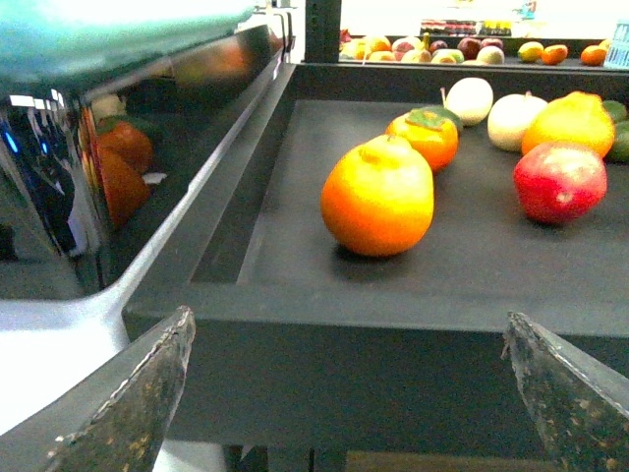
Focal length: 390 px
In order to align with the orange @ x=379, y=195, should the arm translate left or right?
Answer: right
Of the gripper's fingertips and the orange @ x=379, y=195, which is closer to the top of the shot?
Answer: the orange @ x=379, y=195
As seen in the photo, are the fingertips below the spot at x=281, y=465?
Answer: no
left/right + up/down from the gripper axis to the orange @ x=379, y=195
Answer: 3.7 cm to the right / 4.0 cm down
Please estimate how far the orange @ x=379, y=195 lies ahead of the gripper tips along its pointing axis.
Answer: roughly 17.3 cm
